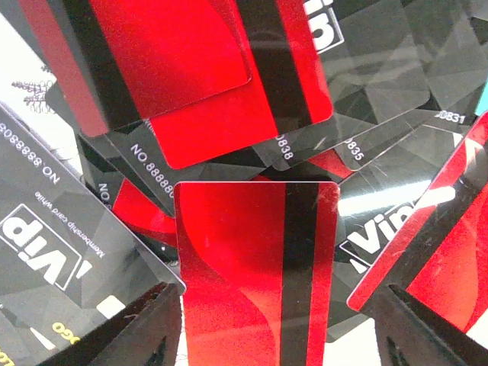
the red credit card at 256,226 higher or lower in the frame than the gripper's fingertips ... Higher.
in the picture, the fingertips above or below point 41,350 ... Above.
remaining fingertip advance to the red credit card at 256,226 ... 2.4 centimeters.
